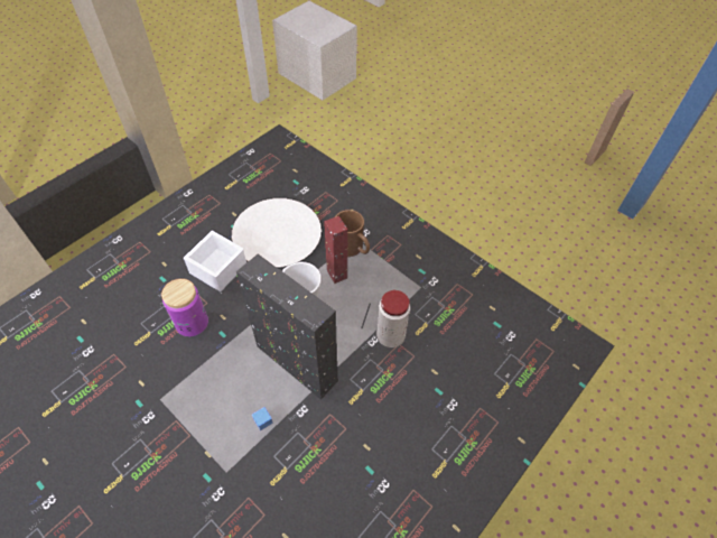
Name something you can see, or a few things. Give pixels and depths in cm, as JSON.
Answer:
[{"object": "box", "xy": [336, 249], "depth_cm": 126.5}, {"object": "plate", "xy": [277, 231], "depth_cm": 146.4}, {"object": "bin", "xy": [214, 259], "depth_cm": 140.9}]

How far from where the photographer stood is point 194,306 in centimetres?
120.4

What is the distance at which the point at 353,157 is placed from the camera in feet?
9.579

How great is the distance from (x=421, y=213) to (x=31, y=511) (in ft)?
6.628

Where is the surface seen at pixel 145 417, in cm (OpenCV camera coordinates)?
(-44.7, 31.1, 117.0)

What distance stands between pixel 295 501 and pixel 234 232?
684 mm

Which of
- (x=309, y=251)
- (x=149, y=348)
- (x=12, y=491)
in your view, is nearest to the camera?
(x=12, y=491)

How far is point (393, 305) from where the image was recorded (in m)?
1.165

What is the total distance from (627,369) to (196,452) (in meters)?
1.791

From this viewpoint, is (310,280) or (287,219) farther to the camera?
(287,219)

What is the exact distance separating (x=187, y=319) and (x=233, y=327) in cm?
11.7

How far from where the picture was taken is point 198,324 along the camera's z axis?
1256mm

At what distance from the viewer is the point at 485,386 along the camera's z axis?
1.223 metres

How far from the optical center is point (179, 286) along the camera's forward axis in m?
1.201

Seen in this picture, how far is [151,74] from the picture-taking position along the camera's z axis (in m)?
2.250

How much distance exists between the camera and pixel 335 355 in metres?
1.115

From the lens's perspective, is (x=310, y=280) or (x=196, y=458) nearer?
(x=196, y=458)

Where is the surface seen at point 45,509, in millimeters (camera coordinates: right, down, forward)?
(-596, 457, 1062)
